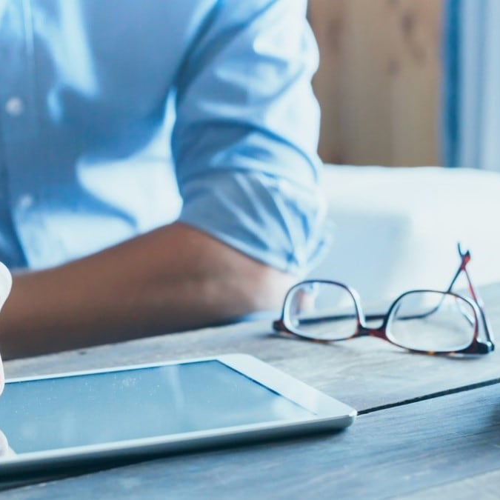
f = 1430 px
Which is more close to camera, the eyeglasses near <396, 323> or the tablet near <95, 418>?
the tablet
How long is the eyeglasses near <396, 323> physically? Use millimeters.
approximately 121 millimeters
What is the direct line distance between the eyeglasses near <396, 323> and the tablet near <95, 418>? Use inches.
approximately 9.9 inches
